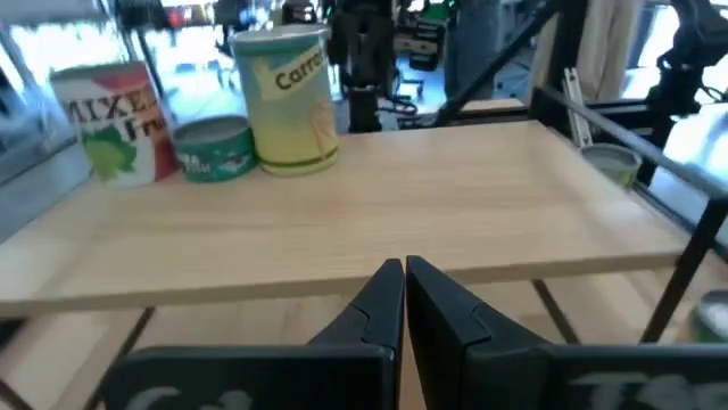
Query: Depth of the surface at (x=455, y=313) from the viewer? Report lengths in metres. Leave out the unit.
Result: 0.07
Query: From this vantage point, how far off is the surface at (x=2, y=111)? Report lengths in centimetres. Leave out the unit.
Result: 309
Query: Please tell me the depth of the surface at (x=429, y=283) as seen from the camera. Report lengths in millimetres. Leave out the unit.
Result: 86
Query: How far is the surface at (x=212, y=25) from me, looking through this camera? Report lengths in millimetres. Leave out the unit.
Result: 3562
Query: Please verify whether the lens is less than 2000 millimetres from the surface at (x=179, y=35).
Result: no
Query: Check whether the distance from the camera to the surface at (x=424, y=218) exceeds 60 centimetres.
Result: no
